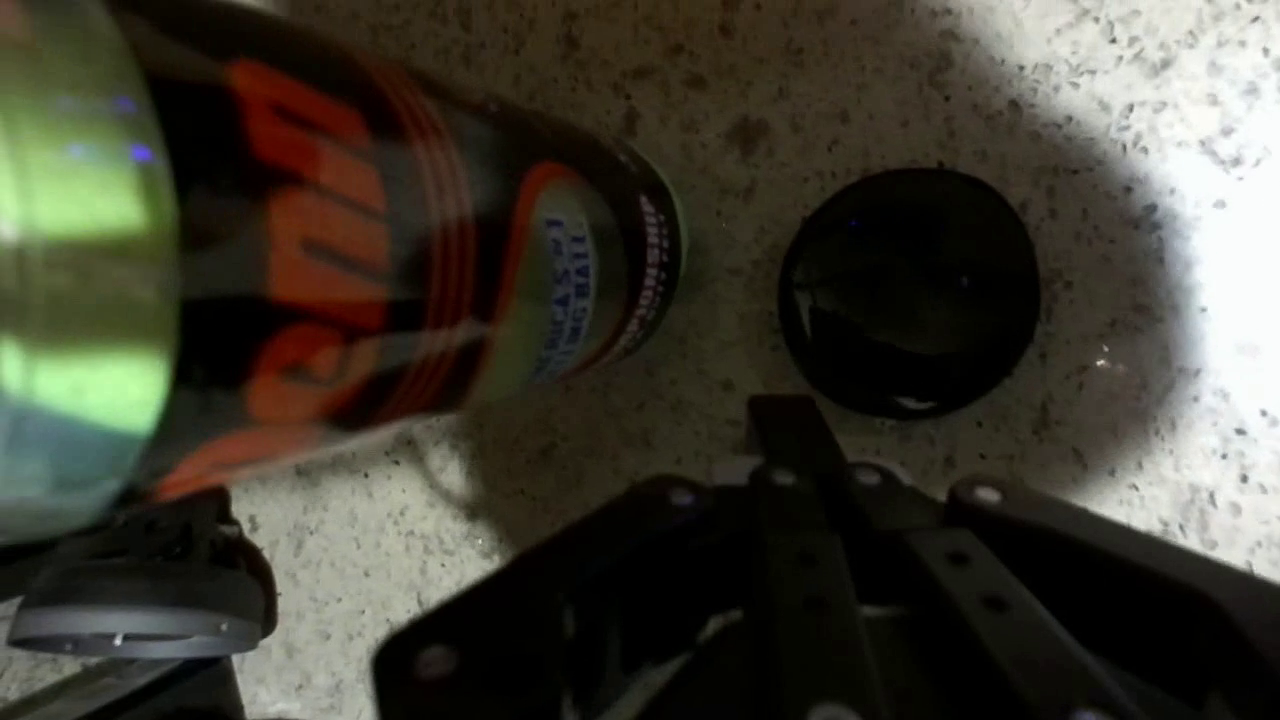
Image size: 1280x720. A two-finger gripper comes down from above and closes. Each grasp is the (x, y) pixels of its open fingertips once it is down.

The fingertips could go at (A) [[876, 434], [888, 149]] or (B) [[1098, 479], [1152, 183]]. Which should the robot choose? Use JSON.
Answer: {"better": "A", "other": "misses"}

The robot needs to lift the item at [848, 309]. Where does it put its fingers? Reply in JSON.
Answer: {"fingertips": [[823, 179], [984, 419]]}

